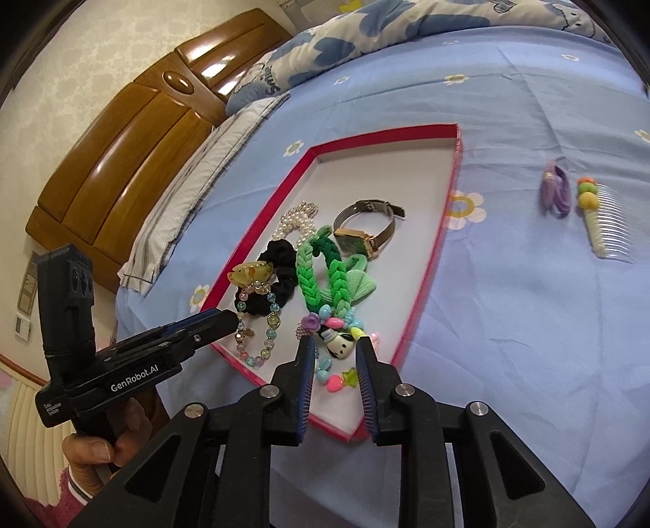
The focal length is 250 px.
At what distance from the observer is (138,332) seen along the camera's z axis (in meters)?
0.408

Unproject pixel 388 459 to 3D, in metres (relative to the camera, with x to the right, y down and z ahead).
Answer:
(0.034, 0.107, 0.117)

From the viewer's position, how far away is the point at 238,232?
0.353m

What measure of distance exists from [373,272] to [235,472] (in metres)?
0.168

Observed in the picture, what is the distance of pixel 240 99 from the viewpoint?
75.5 cm

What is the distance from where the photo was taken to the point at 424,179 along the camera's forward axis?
0.215 metres

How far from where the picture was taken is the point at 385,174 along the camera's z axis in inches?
9.74

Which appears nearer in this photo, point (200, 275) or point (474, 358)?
point (474, 358)

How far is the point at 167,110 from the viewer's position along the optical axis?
713 mm

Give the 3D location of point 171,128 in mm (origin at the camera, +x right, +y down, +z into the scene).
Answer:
(-665, -629, 750)

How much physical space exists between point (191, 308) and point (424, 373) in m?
0.308

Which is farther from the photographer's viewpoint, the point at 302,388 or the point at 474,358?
the point at 474,358

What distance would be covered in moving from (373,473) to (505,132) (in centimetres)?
32.8

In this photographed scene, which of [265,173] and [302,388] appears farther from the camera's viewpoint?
[265,173]

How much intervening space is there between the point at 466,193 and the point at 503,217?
0.041m

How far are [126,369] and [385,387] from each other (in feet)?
0.423

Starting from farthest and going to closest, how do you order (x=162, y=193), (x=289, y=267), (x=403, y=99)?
(x=162, y=193) → (x=403, y=99) → (x=289, y=267)

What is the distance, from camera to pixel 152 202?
76.1 cm

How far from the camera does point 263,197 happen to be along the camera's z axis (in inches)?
14.53

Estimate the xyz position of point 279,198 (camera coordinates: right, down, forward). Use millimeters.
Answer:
(-65, -102, 304)

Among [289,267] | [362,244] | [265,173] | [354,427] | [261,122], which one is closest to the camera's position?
[354,427]

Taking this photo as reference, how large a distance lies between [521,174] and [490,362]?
0.167 metres

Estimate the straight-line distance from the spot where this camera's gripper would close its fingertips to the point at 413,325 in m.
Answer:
0.051

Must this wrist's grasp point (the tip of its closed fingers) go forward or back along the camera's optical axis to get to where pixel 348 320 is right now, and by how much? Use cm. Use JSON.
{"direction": "forward", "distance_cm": 3.7}

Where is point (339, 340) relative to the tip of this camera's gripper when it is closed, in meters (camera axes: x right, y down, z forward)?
(0.005, 0.004, 0.033)

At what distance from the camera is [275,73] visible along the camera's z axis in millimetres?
670

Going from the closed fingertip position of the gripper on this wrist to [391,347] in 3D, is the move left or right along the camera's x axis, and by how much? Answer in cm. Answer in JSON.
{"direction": "right", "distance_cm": 3.9}
